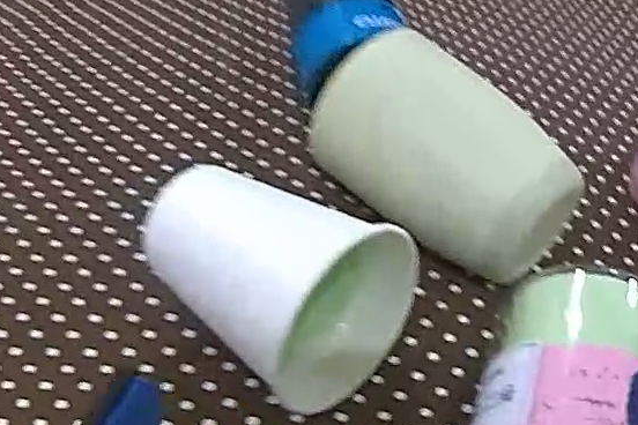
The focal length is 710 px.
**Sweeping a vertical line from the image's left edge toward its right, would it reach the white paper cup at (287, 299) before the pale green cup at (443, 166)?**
Yes.

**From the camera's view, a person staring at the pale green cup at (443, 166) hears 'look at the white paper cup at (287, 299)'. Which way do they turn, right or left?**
Left.

